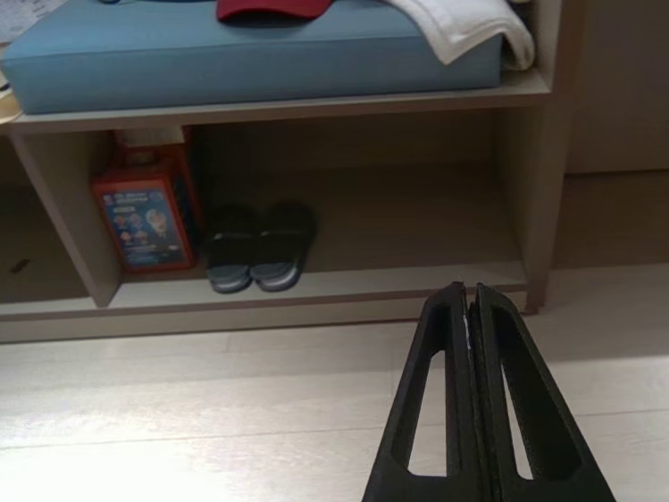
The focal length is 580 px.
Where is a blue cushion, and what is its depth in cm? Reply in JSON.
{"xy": [131, 54], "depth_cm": 80.7}
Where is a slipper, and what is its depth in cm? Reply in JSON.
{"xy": [290, 220], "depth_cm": 120.5}
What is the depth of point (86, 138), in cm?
101.0
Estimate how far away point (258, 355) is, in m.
1.068
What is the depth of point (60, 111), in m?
0.843
